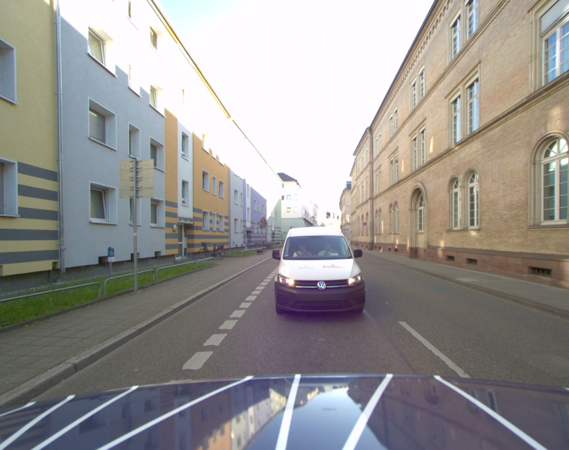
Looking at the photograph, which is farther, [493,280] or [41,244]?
[493,280]

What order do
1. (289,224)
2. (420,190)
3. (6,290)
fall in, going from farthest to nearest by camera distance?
(289,224), (420,190), (6,290)

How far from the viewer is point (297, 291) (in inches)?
188

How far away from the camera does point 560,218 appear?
7.54m

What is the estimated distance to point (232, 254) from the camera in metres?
20.8

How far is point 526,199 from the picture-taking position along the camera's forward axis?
8529 millimetres

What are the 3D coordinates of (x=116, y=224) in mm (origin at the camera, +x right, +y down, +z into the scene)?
(-6284, 19, 10603)

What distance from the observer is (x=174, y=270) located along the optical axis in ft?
38.5

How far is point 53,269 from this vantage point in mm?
8086

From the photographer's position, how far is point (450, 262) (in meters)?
13.4

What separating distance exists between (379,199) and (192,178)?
1898cm

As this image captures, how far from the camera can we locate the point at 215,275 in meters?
11.2

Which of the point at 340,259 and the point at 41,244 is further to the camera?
the point at 41,244

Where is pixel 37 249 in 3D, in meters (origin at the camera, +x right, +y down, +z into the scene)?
(-6.57, 0.67, 7.61)

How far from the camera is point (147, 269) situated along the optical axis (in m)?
12.6

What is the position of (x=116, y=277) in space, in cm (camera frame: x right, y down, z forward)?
(-590, 189, 985)

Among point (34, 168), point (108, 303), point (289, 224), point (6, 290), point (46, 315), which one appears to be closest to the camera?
point (46, 315)

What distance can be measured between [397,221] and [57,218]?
21835mm

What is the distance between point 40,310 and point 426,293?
370 inches

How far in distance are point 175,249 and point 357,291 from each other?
12.2m

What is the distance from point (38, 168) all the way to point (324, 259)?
26.3 ft

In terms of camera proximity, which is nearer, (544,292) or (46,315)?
(46,315)

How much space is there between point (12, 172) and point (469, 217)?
1867cm
